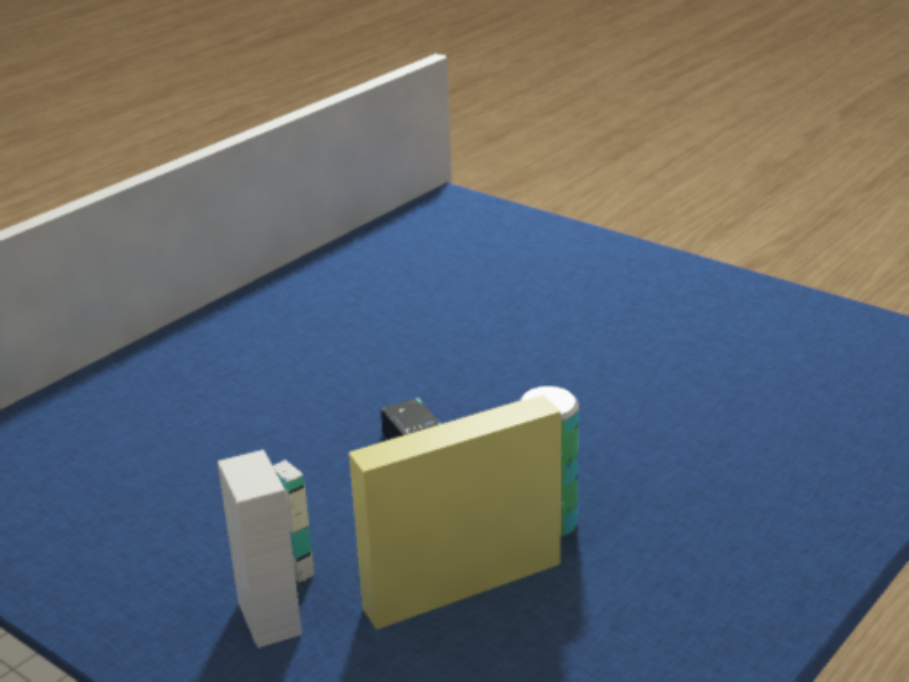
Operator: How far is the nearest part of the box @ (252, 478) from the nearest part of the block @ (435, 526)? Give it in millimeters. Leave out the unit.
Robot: 57
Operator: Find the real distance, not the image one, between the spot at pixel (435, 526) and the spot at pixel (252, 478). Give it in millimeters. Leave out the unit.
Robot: 155
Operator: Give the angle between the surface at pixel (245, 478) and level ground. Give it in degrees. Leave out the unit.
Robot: 0
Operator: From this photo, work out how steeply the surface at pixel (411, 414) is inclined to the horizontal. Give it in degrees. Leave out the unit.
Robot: 0
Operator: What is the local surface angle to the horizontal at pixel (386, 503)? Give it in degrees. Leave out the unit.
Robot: 90
